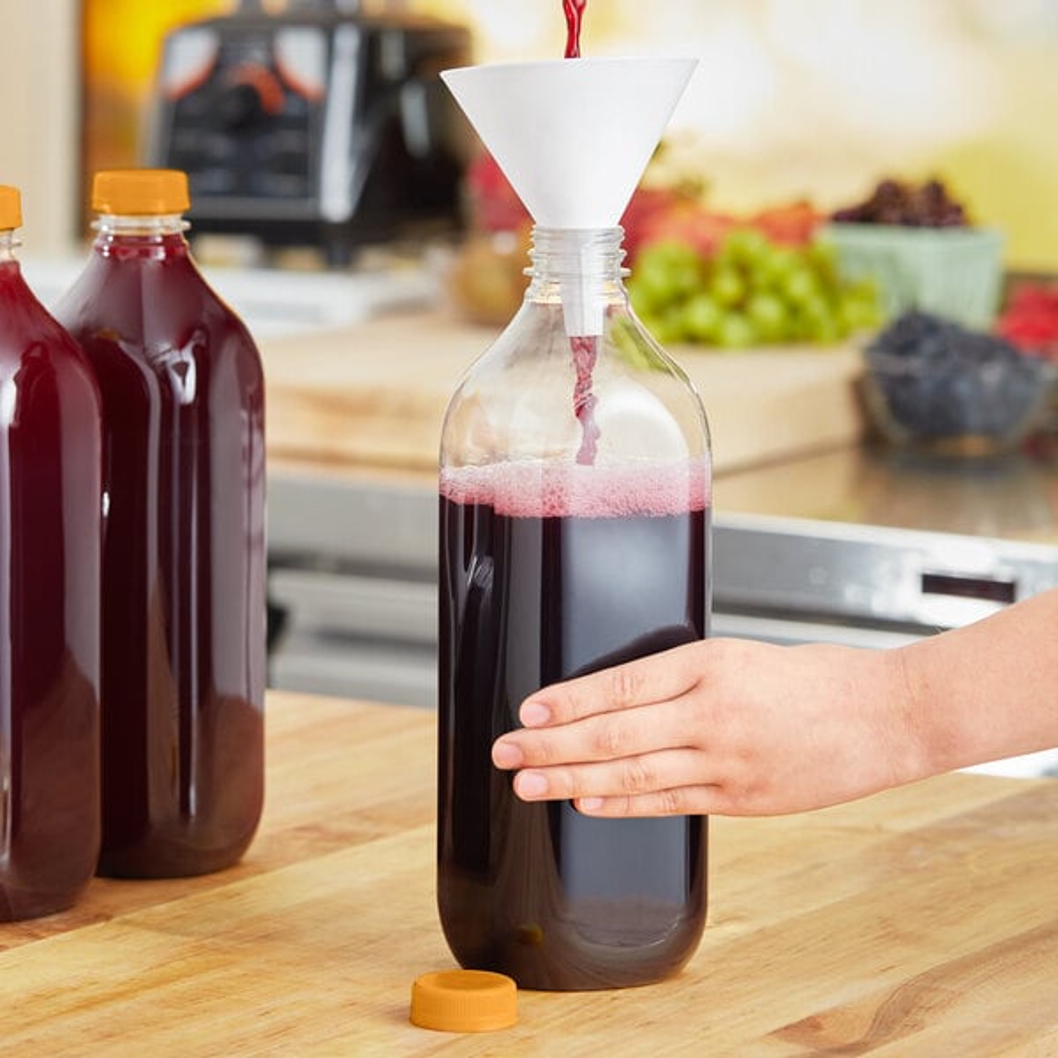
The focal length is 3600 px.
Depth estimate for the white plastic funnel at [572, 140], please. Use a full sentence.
The distance between the camera and the white plastic funnel at [572, 140] comes out to 1.32 metres.
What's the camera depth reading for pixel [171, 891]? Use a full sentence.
Seen from the camera, pixel [171, 891] lies at a depth of 1.45 metres.
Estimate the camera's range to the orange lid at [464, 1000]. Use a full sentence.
The depth of the orange lid at [464, 1000] is 1.31 metres.
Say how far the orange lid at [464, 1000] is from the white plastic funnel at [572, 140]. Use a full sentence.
The segment joining the orange lid at [464, 1000] and the white plastic funnel at [572, 140] has a length of 0.32 metres.
